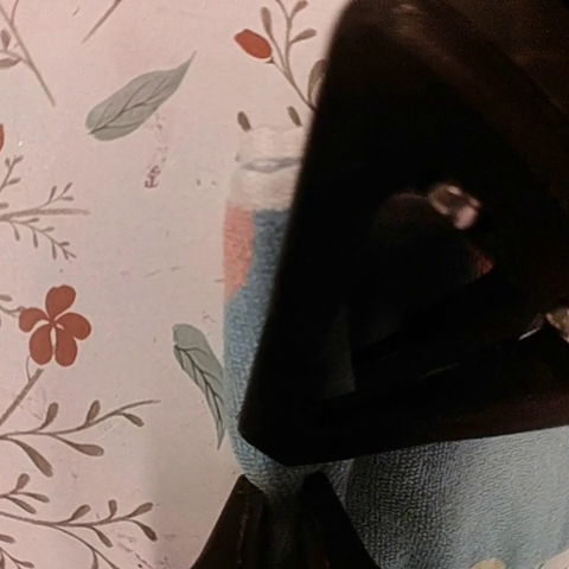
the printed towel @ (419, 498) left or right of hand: right
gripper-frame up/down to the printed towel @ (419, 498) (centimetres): 0.9 down
